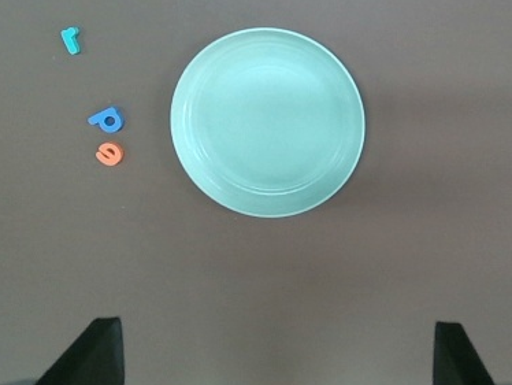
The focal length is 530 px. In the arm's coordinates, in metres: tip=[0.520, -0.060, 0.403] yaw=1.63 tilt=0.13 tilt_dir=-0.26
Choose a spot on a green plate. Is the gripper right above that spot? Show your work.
Green plate: pixel (267, 121)
Spot straight below the gripper: (319, 108)
Gap right in the image ≈ -0.056 m
Gap up in the image ≈ -0.014 m
Image right, in the arm's axes = (cos(yaw), sin(yaw)) = (cos(1.63), sin(1.63)) = (-0.059, 0.998)
Image up, in the arm's axes = (-sin(yaw), cos(yaw)) = (-0.998, -0.059)
Move = gap right × image right + gap up × image up = -0.056 × (-0.059, 0.998) + (-0.014) × (-0.998, -0.059) = (0.017, -0.055) m
Target = tip + move = (0.520, -0.060) + (0.017, -0.055) = (0.537, -0.115) m
Length of the move = √(0.017² + (-0.055)²) = 0.058 m
Lined up (within 0.02 m)? 0.058 ≥ 0.02, so no
